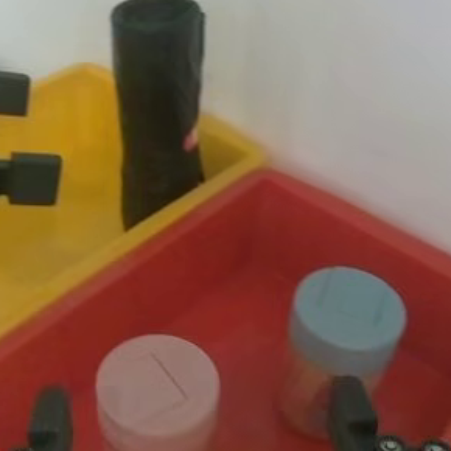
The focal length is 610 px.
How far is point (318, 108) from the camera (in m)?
0.352
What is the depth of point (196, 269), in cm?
36.1
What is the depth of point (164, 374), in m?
0.247
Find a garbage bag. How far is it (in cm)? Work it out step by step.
Location: (159, 100)
Opposite edges: (118, 111), (198, 111)
Apparent size = 198 - 118 = 80 px
Real size ≈ 4.3 cm
Distance = focal length × real size / apparent size = 610 × 4.3 / 80 = 32.8 cm
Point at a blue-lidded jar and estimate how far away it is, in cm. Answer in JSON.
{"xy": [344, 341], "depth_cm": 26.0}
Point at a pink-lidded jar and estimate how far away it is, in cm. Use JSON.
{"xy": [159, 420], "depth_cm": 23.3}
